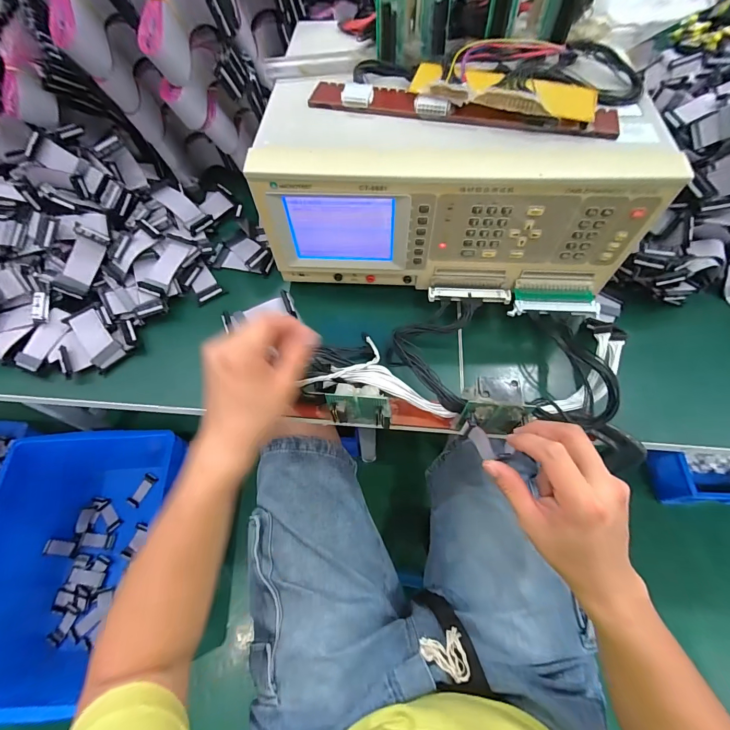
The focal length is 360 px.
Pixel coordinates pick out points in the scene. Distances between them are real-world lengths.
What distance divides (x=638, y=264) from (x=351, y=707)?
23.72 inches

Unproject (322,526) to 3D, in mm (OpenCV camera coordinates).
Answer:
(-52, 198, 445)

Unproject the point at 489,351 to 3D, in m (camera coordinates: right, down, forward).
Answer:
(0.164, -0.018, 0.479)

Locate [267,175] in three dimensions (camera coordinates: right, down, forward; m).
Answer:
(-0.097, -0.190, 0.362)

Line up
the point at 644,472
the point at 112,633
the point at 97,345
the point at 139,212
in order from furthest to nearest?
the point at 644,472, the point at 139,212, the point at 97,345, the point at 112,633

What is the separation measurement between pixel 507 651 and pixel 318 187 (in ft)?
1.763

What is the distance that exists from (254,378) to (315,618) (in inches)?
11.13

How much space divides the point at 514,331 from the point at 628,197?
0.605 ft

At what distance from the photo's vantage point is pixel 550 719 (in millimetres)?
359

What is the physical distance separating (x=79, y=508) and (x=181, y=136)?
3.570 feet

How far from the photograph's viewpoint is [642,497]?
3.663 ft

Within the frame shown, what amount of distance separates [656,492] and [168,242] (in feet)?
4.590

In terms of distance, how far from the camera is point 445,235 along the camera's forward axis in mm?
411

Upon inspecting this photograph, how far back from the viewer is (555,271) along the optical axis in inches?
17.67

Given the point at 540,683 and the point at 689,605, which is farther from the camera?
the point at 689,605

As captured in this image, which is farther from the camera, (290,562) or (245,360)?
(290,562)

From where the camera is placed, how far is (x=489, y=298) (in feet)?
1.485

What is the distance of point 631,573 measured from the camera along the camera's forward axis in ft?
0.932

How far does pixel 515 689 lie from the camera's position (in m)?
0.363

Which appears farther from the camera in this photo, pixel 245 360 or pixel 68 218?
pixel 68 218

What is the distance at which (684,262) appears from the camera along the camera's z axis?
45.4 centimetres

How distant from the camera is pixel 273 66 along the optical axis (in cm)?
44.2

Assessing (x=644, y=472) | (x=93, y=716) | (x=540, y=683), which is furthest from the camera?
(x=644, y=472)
